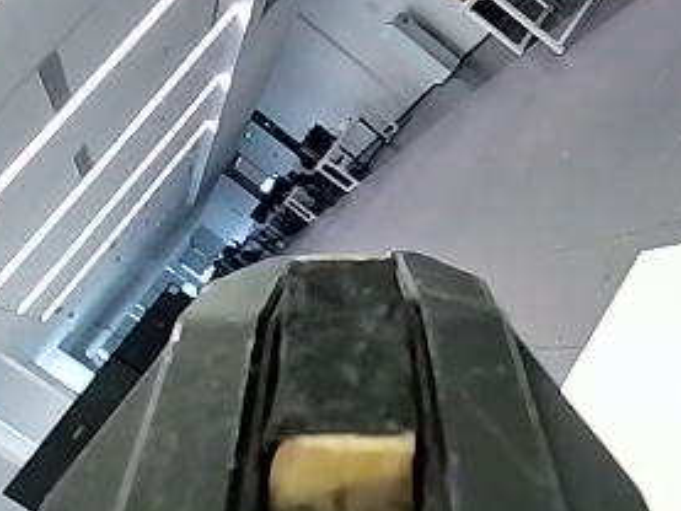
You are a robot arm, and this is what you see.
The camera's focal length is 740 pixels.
nearest pick (the point at [669, 477], the point at [360, 450])	the point at [360, 450]
the point at [310, 357] camera distance	7.2 cm
camera depth of the point at [313, 377]	7.0 cm
the point at [249, 354] z-depth	7.0 cm
